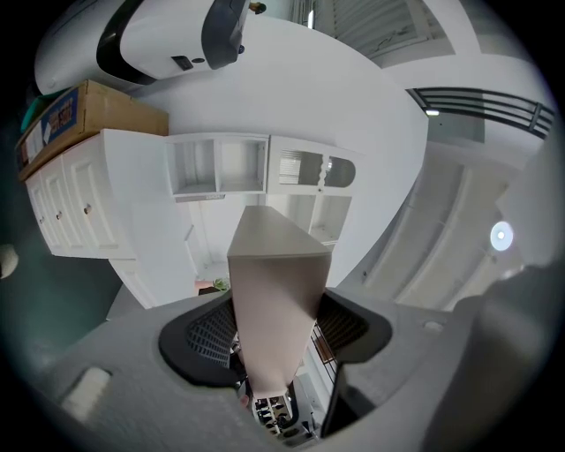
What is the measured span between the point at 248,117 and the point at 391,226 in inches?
210.47

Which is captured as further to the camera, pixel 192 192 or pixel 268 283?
pixel 192 192

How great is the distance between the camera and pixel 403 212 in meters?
3.658

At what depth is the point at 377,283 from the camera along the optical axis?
459.7cm

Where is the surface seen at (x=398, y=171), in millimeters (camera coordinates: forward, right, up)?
(1321, 1514, 690)

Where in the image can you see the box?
(278, 291)

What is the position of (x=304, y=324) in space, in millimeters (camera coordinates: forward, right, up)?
(84, 17, -74)

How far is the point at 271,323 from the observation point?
8.0 cm

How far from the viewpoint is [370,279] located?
4.646m

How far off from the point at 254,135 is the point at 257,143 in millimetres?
162

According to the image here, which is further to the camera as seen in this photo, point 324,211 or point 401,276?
point 401,276

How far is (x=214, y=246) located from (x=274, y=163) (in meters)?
0.847

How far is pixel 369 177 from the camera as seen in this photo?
1186 mm

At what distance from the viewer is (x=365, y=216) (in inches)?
57.88

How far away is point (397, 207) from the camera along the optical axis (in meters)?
1.698

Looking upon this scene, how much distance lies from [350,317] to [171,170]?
846 mm

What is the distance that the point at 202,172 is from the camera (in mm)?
773

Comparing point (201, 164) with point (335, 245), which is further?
point (335, 245)
